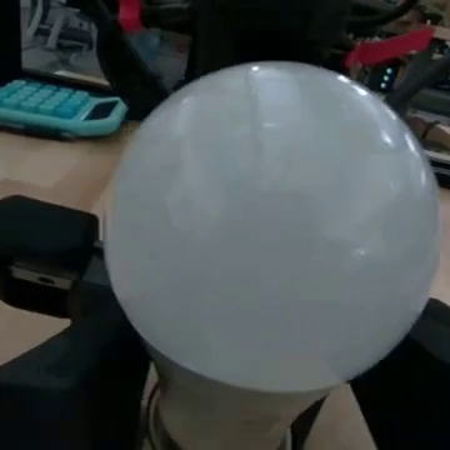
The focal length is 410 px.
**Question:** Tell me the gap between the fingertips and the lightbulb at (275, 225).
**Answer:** 5.7 cm, roughly.

